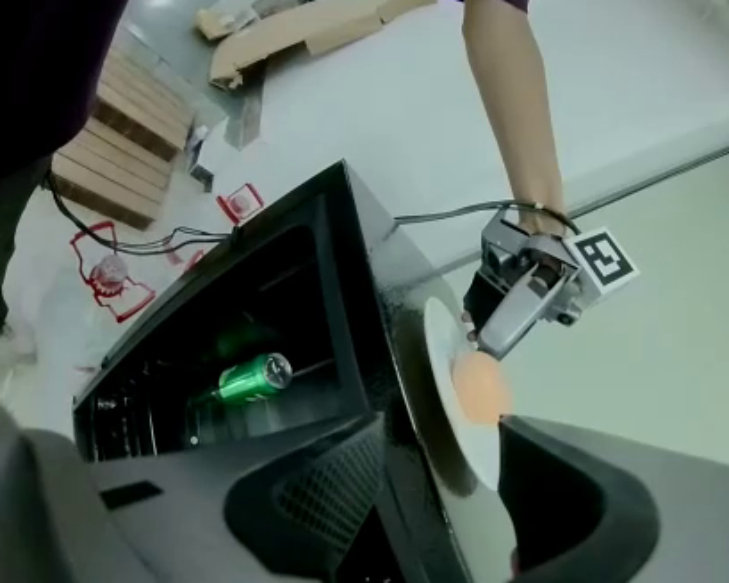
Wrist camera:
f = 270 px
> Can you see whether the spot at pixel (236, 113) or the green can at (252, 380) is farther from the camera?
the spot at pixel (236, 113)
